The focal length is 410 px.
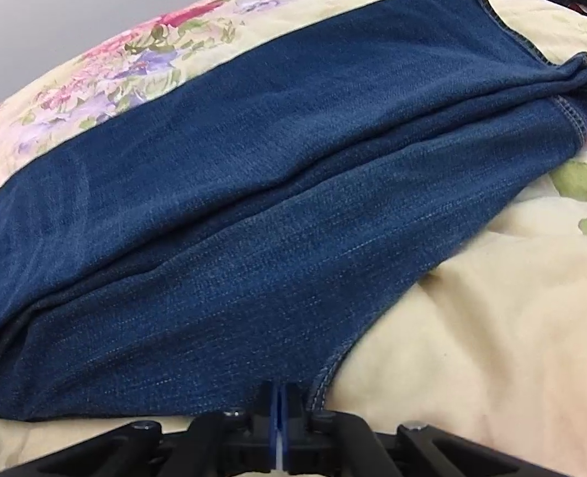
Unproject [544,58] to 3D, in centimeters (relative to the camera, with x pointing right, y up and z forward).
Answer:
(21.0, 16.0, 27.9)

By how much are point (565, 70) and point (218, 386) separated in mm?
296

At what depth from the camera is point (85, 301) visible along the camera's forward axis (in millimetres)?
189

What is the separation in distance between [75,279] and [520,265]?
0.710ft

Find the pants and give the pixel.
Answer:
(243, 212)

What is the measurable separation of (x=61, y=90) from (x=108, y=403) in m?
0.530

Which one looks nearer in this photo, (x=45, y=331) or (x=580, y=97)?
(x=45, y=331)

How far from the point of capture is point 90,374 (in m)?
0.167

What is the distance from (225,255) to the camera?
0.189 metres

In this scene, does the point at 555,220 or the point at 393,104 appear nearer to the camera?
the point at 555,220

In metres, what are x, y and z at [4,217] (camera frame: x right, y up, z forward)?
(-0.235, 0.026, 0.279)

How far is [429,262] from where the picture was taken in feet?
0.568

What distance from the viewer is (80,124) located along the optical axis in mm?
395

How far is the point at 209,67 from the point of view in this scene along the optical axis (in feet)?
1.305

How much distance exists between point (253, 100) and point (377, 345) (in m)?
0.211

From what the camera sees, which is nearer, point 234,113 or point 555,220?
point 555,220

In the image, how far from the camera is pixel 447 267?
0.168 meters

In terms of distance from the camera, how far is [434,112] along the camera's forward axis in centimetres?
21.5
